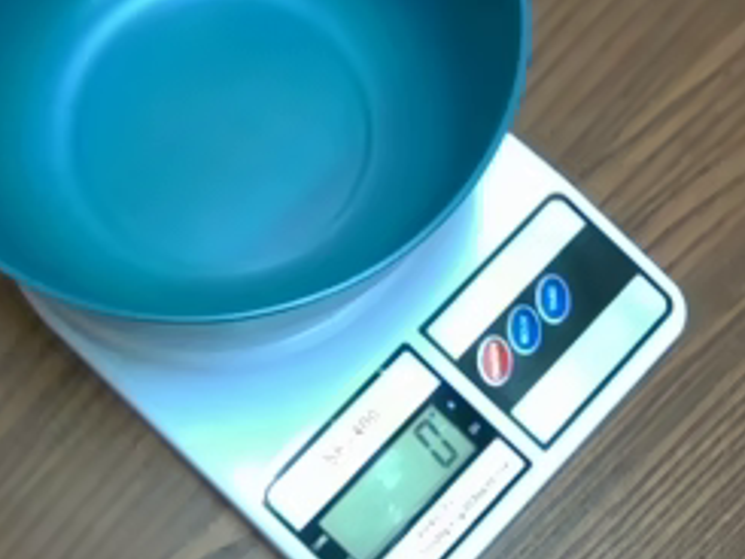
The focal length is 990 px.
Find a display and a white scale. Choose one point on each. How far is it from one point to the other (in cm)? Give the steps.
Display: pixel (430, 454), depth ≈ 30.9 cm
White scale: pixel (381, 414), depth ≈ 30.8 cm
Offset across the image ≈ 2.0 cm
Depth offset = 30.9 - 30.8 = 0.1 cm
Distance = √(offset across the image² + depth offset²) = √(2.0² + 0.1²) = 2.0 cm
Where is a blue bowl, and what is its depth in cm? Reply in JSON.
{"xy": [199, 50], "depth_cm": 31.3}
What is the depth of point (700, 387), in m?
0.332
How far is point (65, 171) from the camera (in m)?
0.301
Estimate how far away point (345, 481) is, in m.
0.304
